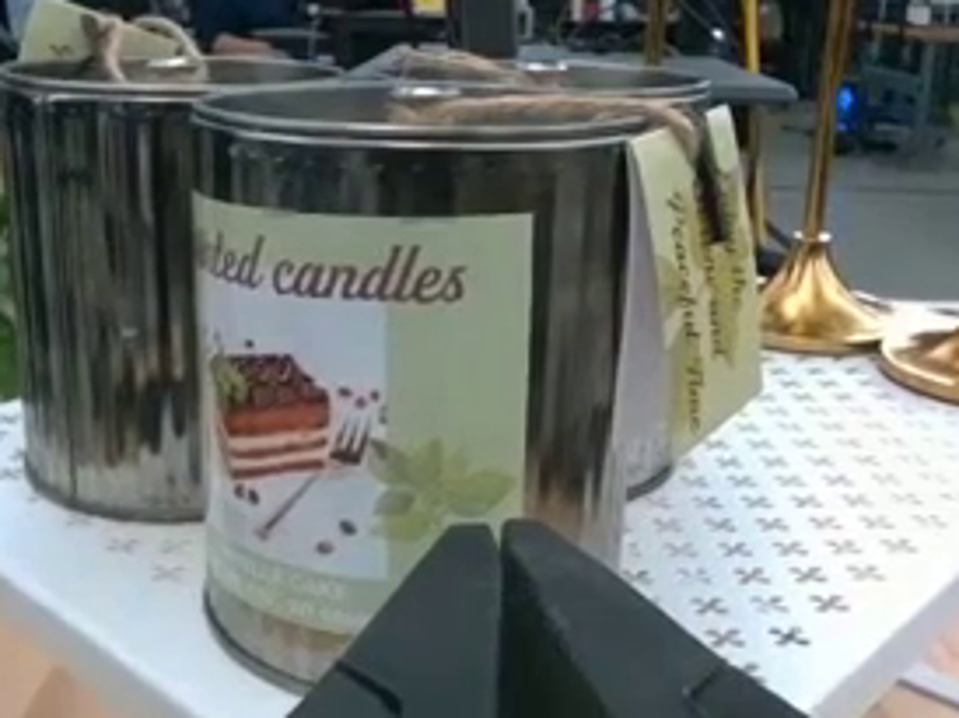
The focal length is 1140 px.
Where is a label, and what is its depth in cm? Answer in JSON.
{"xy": [369, 313], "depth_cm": 15.6}
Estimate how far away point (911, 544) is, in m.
0.232
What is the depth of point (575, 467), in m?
0.170
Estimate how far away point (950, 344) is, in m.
0.329
